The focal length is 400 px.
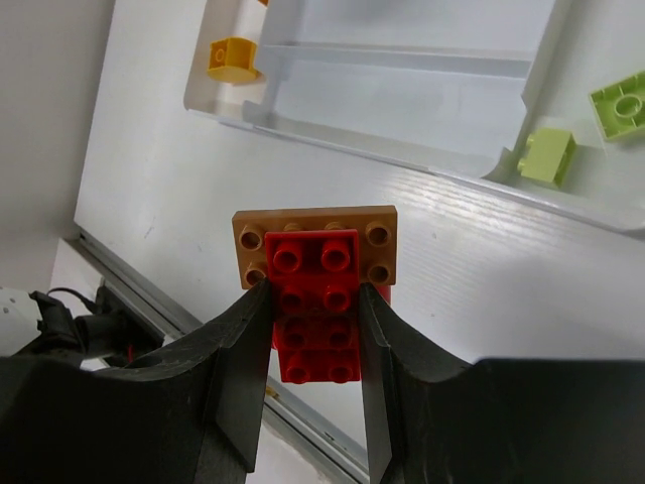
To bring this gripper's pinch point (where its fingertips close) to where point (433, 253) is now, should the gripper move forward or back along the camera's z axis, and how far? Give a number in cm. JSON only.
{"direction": "forward", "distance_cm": 16.4}

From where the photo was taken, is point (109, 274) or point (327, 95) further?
point (109, 274)

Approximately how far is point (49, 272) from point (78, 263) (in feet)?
0.385

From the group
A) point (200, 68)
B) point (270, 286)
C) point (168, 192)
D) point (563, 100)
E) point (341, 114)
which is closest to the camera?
point (270, 286)

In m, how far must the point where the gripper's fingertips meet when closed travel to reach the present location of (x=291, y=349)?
0.024

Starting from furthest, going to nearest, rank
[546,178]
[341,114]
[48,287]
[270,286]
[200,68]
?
[48,287]
[200,68]
[341,114]
[546,178]
[270,286]

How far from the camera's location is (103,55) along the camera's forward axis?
0.704m

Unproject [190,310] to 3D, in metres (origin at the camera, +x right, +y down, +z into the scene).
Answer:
(-0.179, 0.090, 0.502)

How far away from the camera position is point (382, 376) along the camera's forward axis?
71 mm

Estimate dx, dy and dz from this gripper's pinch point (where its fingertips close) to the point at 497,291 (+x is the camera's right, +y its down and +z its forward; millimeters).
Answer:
(125, 19, 134)

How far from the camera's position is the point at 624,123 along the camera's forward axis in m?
0.224

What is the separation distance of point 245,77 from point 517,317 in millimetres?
363

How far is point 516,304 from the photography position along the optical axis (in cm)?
27.5

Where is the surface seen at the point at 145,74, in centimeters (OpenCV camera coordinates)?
(-28.3, -25.2, 59.8)

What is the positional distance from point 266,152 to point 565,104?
284mm

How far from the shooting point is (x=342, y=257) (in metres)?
0.136

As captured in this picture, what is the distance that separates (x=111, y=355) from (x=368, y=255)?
0.547 m

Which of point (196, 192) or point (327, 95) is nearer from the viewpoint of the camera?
point (327, 95)

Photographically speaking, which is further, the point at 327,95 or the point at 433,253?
the point at 327,95

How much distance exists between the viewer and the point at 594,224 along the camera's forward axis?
24.8 centimetres

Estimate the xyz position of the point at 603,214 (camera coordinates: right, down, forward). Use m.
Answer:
(0.169, -0.015, 0.243)

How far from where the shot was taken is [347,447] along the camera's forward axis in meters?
0.354

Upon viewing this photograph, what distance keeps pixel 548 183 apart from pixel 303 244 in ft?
0.588

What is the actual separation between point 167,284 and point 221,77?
280mm

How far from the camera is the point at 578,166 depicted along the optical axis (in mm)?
254

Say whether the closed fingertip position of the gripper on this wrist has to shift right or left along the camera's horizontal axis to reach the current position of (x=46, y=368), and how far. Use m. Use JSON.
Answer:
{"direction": "left", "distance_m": 0.021}

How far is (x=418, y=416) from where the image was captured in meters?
0.053
